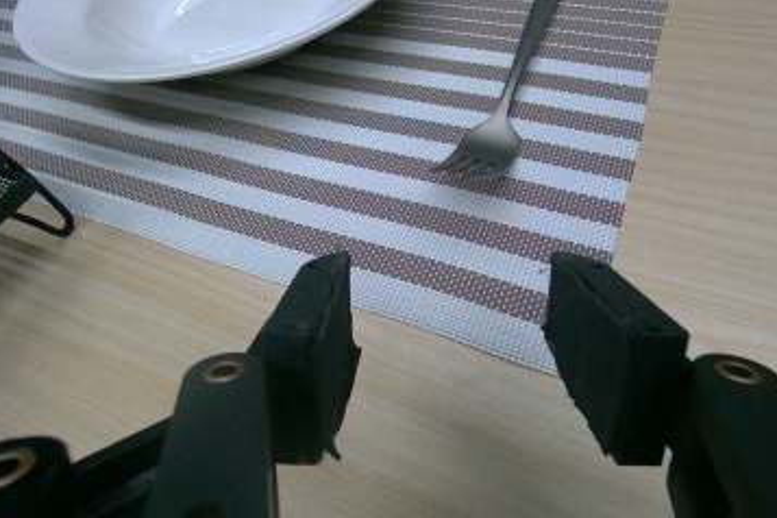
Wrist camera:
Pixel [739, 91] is zero millimetres above the table.
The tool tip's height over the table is forty-one millimetres.
